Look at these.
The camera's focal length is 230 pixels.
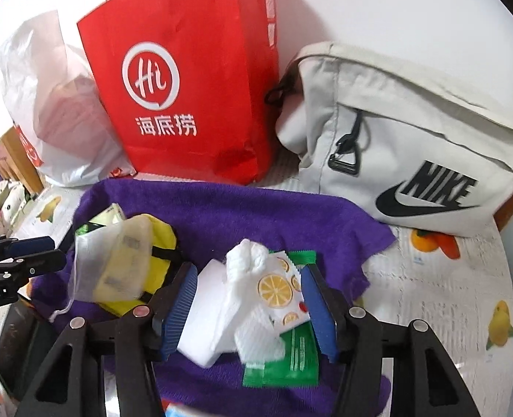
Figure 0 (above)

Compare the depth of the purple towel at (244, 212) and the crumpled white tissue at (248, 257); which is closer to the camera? the crumpled white tissue
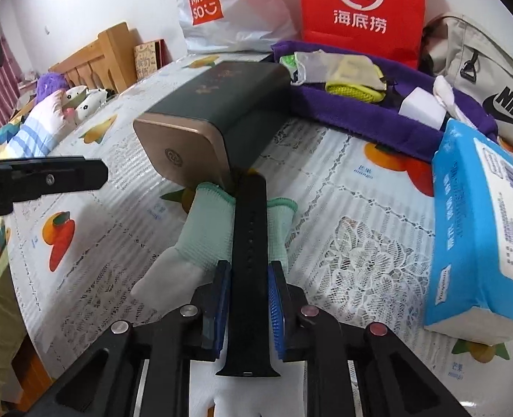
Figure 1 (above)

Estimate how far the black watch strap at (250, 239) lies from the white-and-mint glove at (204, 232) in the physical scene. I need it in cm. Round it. about 3 centimetres
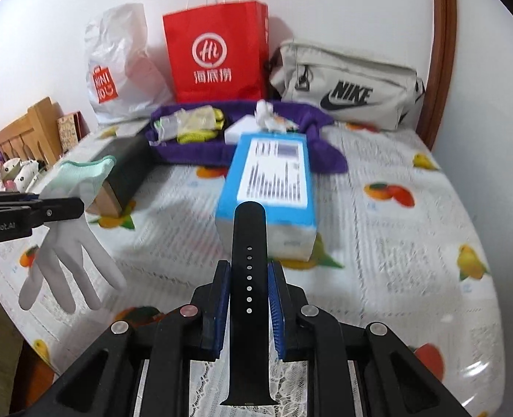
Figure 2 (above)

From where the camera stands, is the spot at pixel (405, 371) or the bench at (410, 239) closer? the spot at pixel (405, 371)
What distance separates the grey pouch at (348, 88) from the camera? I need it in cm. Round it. about 41 centimetres
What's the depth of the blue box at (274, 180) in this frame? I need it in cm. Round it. about 22 centimetres
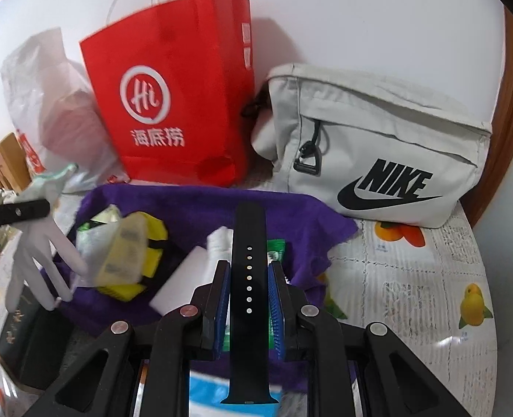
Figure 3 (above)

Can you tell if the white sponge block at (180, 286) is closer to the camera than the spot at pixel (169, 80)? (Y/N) Y
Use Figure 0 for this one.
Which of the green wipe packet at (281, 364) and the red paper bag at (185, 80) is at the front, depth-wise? the green wipe packet
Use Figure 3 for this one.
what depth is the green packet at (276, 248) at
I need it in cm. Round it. about 24 centimetres
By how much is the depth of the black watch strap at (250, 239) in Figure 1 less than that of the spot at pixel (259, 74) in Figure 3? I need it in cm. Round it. 19 centimetres
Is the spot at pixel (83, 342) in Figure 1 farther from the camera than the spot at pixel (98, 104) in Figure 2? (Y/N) N
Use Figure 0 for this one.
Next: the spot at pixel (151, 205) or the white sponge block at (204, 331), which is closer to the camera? the white sponge block at (204, 331)
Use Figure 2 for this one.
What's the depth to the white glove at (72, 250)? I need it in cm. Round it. about 14 centimetres
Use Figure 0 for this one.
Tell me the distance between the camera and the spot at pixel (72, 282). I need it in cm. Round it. about 17 centimetres
